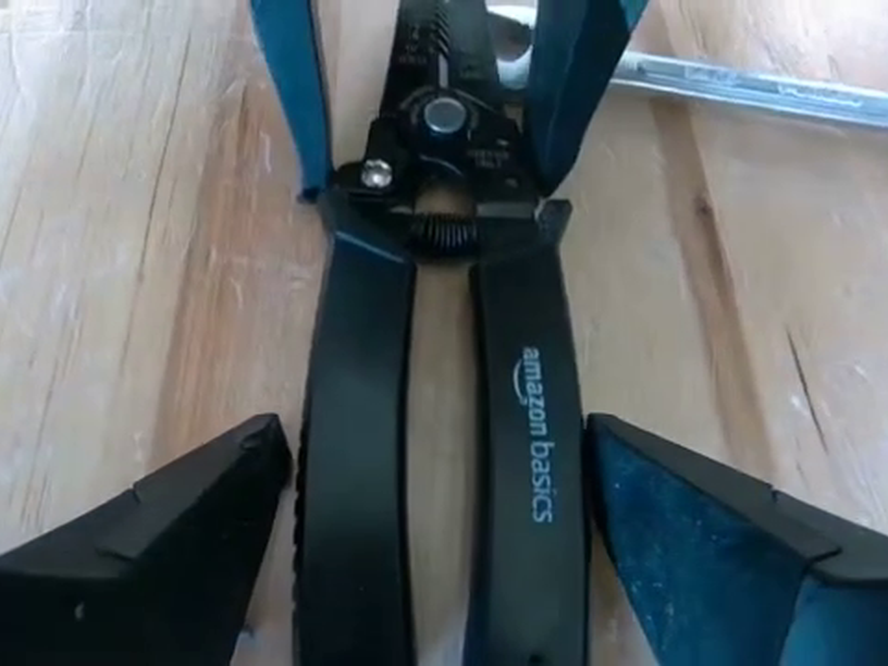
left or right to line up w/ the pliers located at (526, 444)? right
